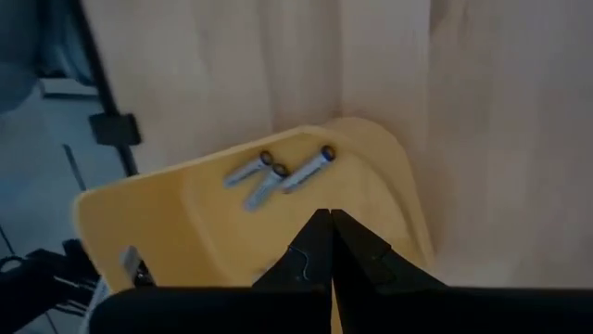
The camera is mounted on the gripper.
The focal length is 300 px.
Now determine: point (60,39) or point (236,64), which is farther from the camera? Between point (60,39) and point (236,64), the more distant from the lens is point (60,39).
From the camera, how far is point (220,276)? The range from the camera to point (220,276) is 10.0 inches.
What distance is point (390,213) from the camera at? Looking through the camera, point (390,213) is about 7.0 inches away.
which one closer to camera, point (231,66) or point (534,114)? Looking at point (231,66) and point (534,114), the camera sits closer to point (534,114).
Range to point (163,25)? Point (163,25) has a depth from the camera of 7.8 inches.
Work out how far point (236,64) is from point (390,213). The Euclidean distance from point (236,64) to point (390,213) measures 5.1 inches.
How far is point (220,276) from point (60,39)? The distance of point (220,276) from point (60,39) is about 9.4 inches.
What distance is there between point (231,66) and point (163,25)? A string stretched from point (231,66) to point (163,25) would measure 2.3 inches.
